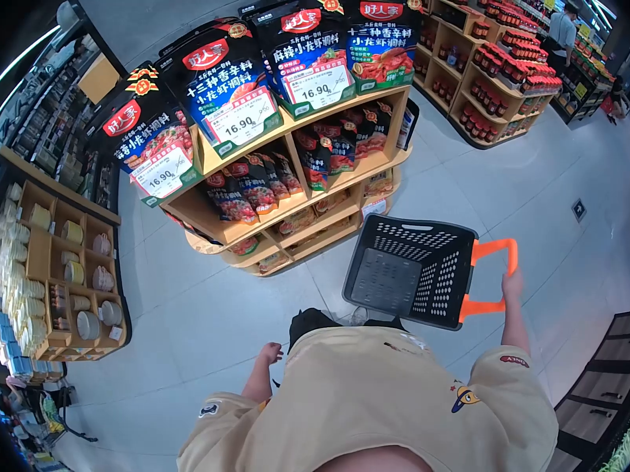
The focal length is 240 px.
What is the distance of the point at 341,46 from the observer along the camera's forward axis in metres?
0.414

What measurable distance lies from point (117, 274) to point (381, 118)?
249.4cm

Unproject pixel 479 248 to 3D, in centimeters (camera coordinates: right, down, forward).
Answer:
(58.7, 4.1, 71.9)

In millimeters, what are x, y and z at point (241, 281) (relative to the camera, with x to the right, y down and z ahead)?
(-474, 291, 1487)

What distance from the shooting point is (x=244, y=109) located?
446 mm

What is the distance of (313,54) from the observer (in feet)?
1.326

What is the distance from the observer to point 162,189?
1.583ft

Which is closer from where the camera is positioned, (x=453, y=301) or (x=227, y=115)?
(x=227, y=115)

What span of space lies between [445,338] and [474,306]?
0.840 m

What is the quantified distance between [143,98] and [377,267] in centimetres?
134.0

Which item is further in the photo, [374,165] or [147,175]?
[374,165]

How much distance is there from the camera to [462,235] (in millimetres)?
858

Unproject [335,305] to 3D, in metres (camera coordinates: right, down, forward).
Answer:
(0.119, 0.416, 1.414)

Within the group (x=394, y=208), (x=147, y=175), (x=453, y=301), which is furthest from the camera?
(x=394, y=208)

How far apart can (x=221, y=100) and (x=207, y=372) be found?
5.737 ft

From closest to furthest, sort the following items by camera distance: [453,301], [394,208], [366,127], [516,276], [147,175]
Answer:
[147,175], [516,276], [366,127], [453,301], [394,208]

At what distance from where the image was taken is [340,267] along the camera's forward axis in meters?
1.467

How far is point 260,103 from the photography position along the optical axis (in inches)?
17.71

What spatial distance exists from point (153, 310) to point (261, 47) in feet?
6.548

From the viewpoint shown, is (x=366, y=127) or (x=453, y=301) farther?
(x=453, y=301)

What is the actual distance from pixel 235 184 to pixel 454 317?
2.848 ft

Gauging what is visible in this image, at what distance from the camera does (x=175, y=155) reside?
0.435 m

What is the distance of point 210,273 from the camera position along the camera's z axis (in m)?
1.583
